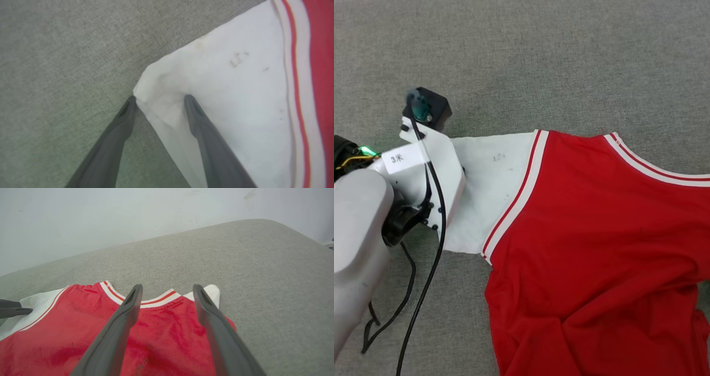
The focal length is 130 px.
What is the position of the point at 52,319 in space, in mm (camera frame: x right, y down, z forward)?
(-181, 62, 196)

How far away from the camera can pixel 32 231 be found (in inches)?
19.43

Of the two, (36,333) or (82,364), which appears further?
(36,333)

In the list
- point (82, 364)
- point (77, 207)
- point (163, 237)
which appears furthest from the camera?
point (77, 207)

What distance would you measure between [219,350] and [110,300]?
0.584 ft

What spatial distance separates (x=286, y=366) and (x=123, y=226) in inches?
22.56

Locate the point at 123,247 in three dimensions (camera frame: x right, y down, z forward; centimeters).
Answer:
(-11.9, -9.2, 36.0)

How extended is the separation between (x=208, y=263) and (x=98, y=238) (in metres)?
0.498

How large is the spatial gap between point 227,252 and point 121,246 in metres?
0.289

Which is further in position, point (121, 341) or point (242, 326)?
point (242, 326)

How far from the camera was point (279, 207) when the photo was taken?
0.491 metres

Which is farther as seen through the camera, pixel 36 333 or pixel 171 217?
pixel 171 217

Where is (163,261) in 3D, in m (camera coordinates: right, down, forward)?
(-0.006, -0.039, 0.260)

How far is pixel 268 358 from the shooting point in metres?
0.118

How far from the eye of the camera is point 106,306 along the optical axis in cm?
19.2

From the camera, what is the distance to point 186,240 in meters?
0.314

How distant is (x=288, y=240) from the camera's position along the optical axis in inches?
9.73

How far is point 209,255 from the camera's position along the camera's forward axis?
0.246 m

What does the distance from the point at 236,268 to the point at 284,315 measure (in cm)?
9.2

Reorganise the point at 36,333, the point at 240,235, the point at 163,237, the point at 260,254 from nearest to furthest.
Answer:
the point at 36,333 < the point at 260,254 < the point at 240,235 < the point at 163,237

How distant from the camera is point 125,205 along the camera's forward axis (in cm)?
46.3

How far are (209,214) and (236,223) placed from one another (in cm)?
17.5

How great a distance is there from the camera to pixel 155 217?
49.5 centimetres
